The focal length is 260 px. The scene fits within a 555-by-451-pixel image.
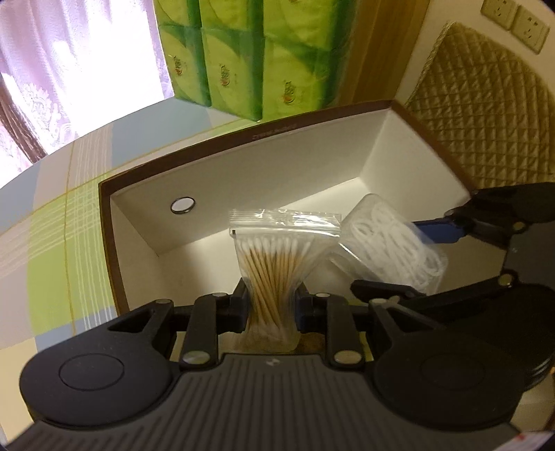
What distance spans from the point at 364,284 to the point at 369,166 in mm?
158

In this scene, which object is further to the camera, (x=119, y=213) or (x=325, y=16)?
(x=325, y=16)

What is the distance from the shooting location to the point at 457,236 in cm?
14.3

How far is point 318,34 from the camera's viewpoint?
19.4 centimetres

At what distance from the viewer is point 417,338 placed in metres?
0.062

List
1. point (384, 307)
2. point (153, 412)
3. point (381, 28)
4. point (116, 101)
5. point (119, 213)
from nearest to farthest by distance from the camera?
point (153, 412)
point (384, 307)
point (119, 213)
point (381, 28)
point (116, 101)

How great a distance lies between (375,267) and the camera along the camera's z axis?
0.521 ft

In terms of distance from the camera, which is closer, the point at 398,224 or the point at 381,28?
the point at 398,224

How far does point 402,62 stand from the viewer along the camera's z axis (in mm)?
545

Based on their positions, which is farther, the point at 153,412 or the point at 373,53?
the point at 373,53

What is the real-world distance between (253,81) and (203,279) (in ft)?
0.751

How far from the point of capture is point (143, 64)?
90.2cm

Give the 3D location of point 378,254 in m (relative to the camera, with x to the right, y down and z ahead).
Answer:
(0.071, 0.023, 0.161)

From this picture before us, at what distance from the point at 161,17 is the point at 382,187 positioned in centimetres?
35.0

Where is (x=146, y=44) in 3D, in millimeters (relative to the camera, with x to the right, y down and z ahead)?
(-547, -761, 826)

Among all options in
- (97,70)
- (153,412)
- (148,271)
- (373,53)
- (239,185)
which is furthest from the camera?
(97,70)

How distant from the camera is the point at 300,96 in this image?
268 millimetres

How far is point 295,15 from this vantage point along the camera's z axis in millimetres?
185

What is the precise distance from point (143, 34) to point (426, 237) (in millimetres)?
1202

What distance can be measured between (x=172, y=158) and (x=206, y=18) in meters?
0.204

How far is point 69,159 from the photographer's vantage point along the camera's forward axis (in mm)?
289

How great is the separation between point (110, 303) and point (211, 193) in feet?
0.490

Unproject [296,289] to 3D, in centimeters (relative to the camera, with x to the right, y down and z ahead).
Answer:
(1.3, 3.7, 13.7)
